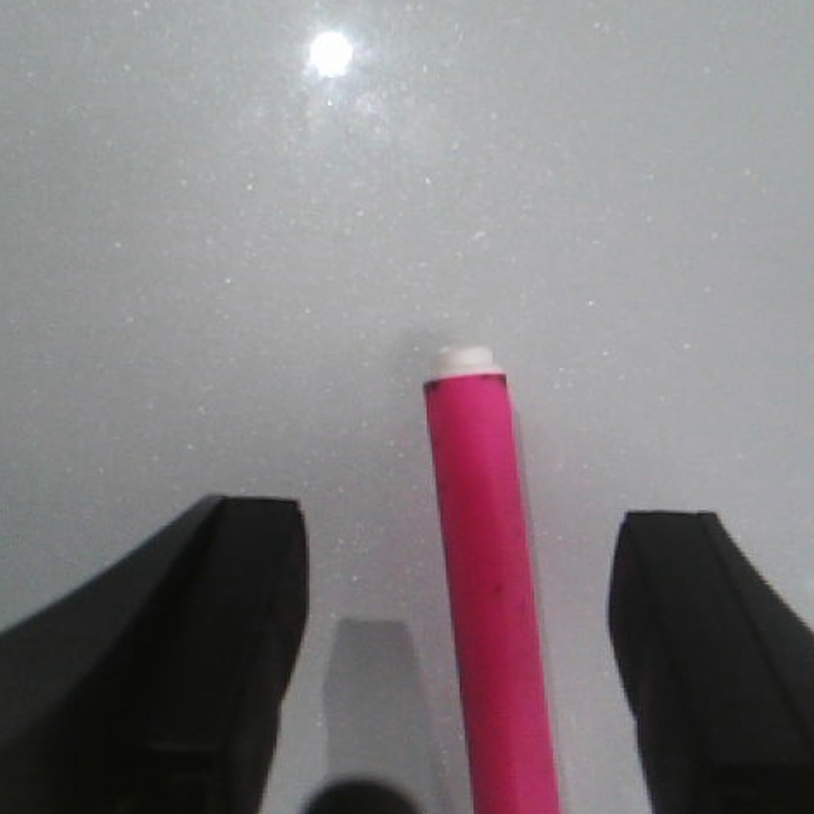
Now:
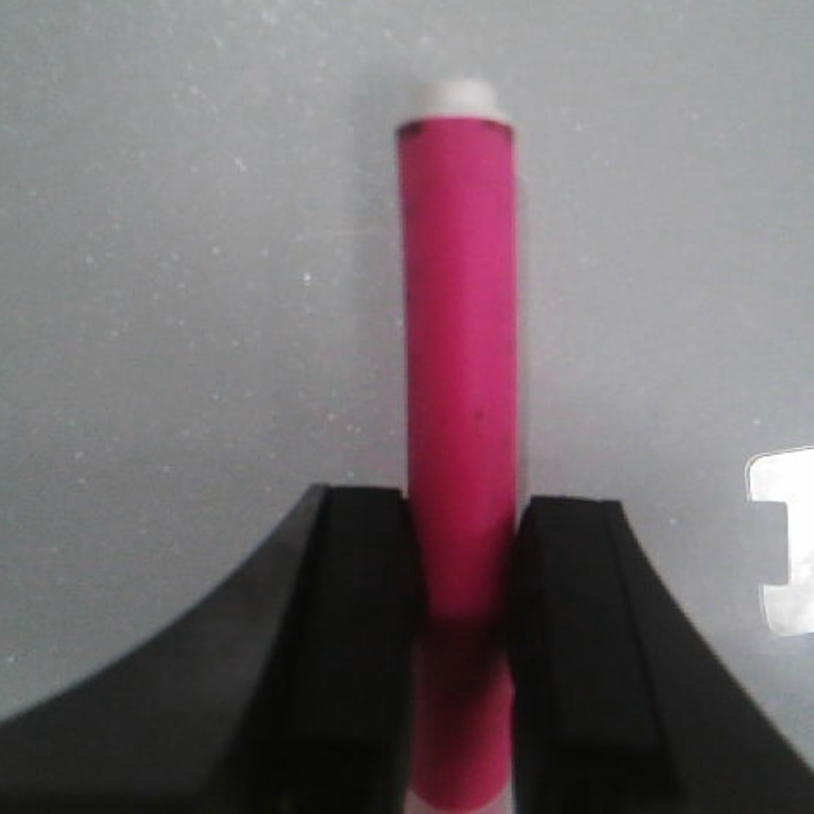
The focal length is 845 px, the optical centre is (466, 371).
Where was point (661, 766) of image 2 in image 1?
on the gripper
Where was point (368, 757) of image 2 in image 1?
on the gripper
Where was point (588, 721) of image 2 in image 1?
on the gripper
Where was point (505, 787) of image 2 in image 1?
out of view
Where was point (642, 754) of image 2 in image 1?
on the gripper
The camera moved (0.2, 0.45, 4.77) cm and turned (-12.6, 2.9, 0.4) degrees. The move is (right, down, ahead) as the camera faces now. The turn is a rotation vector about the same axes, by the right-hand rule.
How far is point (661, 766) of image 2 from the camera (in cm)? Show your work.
Same point in image 1: it moves with the camera, so can't triangulate
Depth ≈ 7.1 cm
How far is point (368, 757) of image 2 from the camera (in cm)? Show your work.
Same point in image 1: it moves with the camera, so can't triangulate
Depth ≈ 7.3 cm
